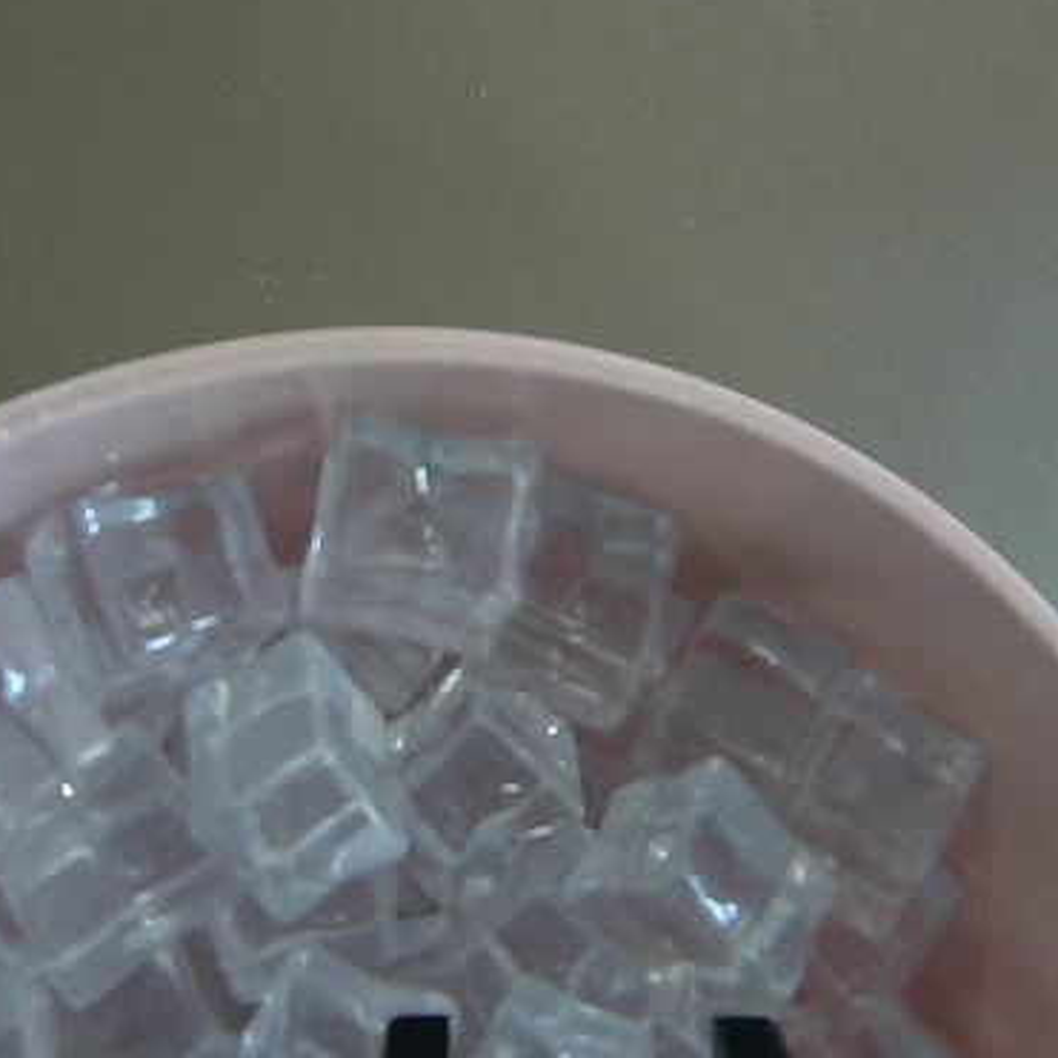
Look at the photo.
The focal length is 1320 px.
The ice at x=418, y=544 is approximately 26 millimeters in width.
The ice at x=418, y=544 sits 159 millimeters from the camera.
